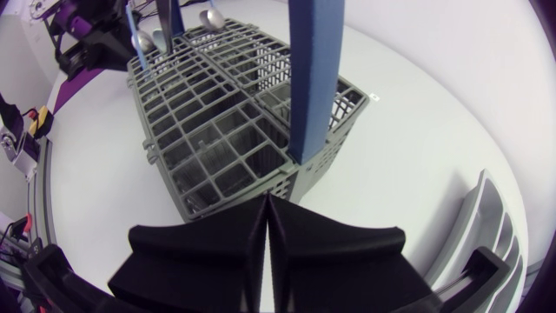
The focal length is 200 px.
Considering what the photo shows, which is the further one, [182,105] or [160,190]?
[160,190]

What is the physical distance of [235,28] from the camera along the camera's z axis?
0.202 m

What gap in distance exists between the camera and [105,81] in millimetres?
366

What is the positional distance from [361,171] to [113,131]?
40.2 centimetres

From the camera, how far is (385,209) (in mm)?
202

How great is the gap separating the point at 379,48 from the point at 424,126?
271 mm

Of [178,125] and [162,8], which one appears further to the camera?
[162,8]

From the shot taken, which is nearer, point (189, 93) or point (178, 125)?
point (178, 125)

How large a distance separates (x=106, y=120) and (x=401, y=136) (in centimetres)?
53.0

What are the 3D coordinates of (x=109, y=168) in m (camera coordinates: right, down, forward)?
(-0.248, 0.034, 0.231)

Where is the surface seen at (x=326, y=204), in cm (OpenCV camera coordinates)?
(6.3, 6.5, 20.9)

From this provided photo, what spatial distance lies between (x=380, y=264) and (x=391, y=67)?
476 mm

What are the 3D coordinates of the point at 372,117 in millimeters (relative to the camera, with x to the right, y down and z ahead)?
(162, -45, 282)

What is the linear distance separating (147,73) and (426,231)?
36.9 cm

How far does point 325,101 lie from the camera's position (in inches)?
3.50

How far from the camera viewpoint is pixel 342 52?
0.390 metres

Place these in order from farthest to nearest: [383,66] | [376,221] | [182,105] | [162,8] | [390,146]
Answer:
[383,66] → [390,146] → [376,221] → [162,8] → [182,105]

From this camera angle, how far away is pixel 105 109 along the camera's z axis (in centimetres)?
30.5

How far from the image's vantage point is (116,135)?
0.266 meters

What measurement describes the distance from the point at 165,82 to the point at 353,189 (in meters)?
0.229

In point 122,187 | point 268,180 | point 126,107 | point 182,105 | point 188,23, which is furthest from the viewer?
point 188,23

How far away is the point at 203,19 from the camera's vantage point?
0.184 meters

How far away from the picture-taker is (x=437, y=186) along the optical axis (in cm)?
21.3
